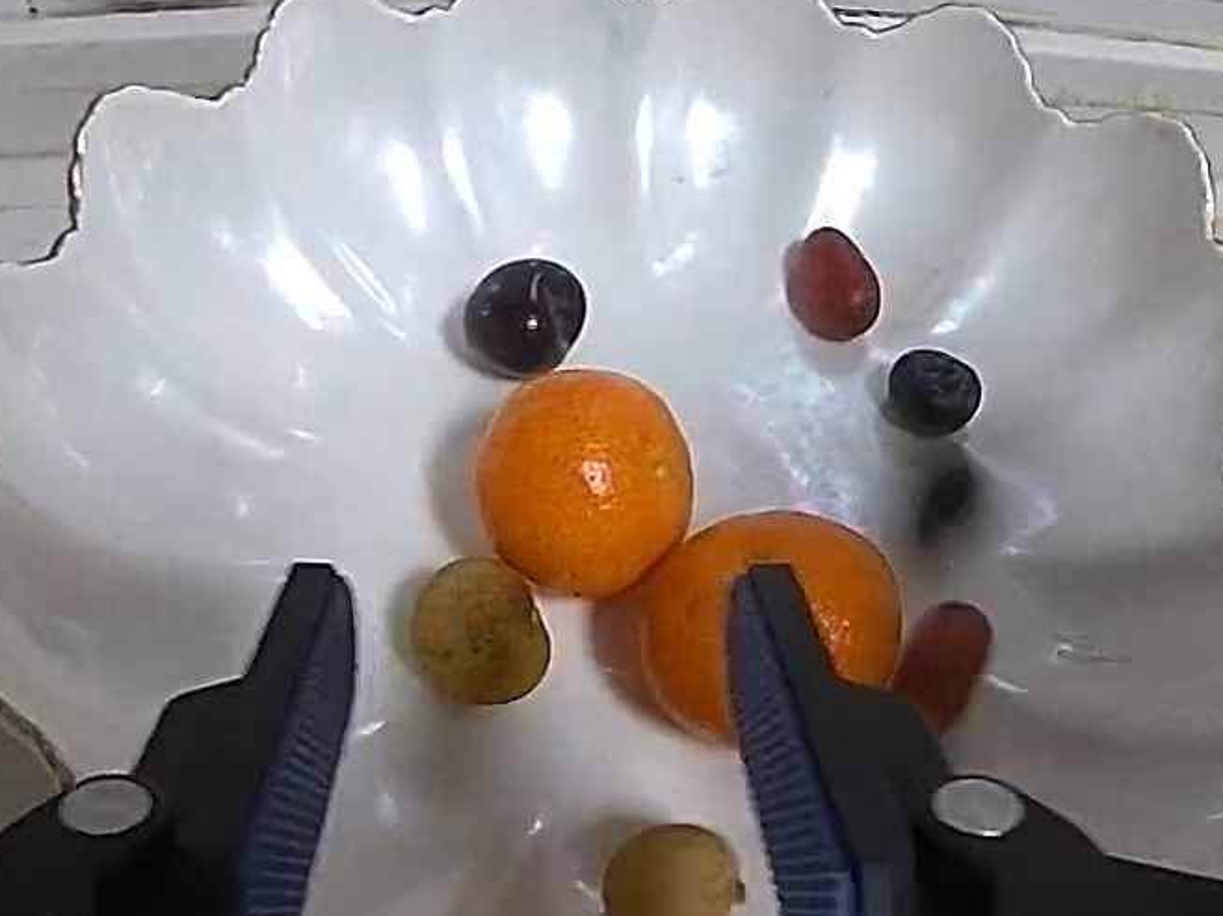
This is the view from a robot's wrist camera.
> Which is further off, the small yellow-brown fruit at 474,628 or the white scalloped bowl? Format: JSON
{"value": "white scalloped bowl"}
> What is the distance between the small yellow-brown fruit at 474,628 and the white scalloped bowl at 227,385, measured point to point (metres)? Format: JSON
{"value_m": 0.08}
